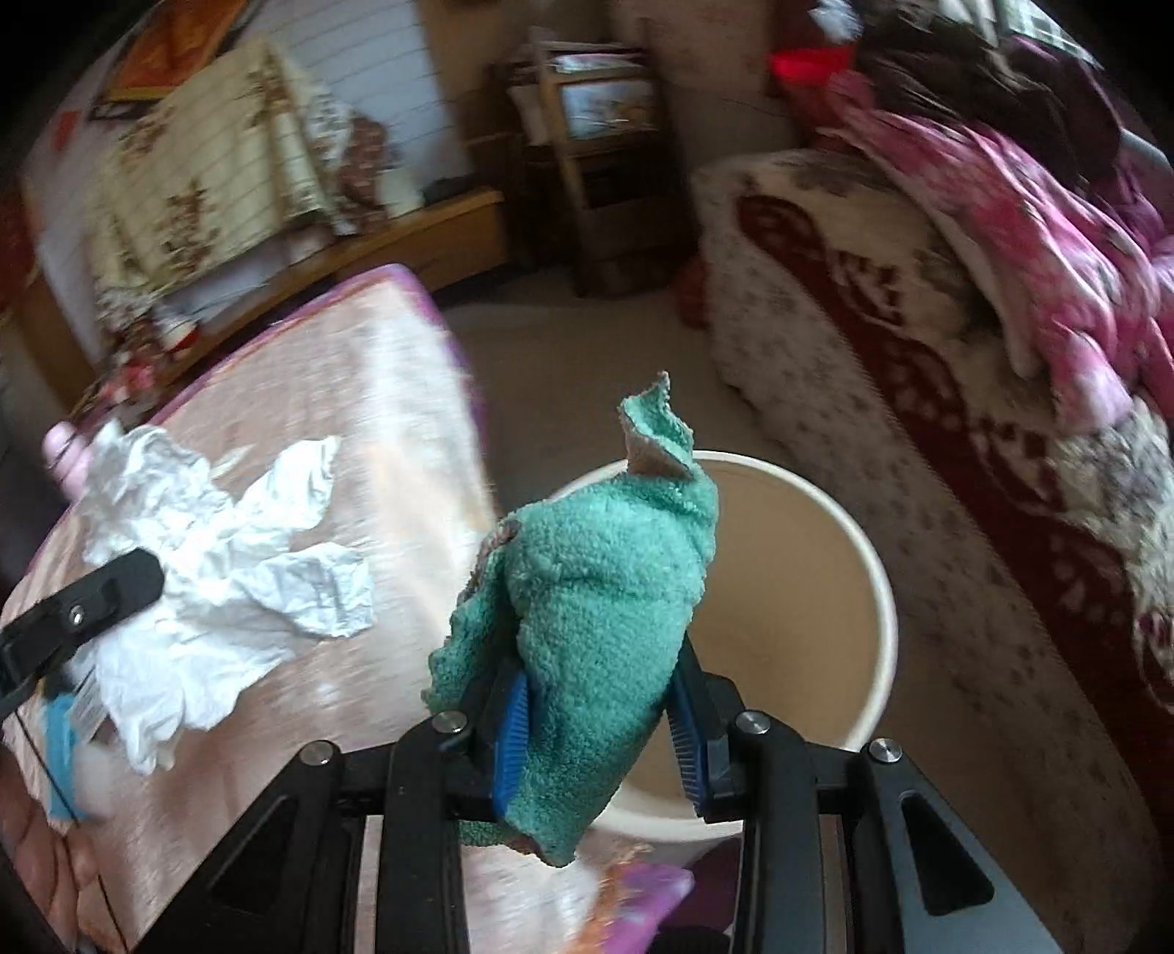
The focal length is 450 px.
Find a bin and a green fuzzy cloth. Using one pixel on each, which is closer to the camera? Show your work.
Bin: pixel (799, 587), depth ≈ 33.5 cm
Green fuzzy cloth: pixel (608, 587), depth ≈ 9.6 cm
Depths: 9.6 < 33.5
Closer to the camera: green fuzzy cloth
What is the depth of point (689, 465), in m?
0.108
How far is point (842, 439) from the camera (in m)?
0.551
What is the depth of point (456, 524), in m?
0.323
